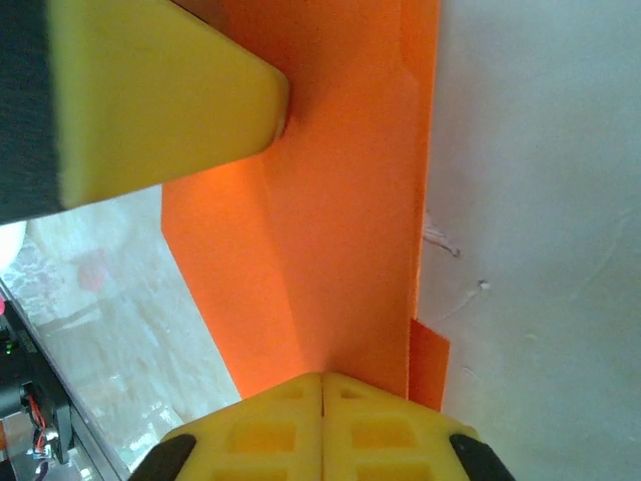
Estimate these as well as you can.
Let me know the depth of point [278, 378]. (in cm) Digits only.
10.7
Tell me the distance from the camera to point [352, 421]. (in cm) Digits only.
6.9
Point [228, 337]: how much farther than point [491, 80] (cm)? Digits only.
5.9
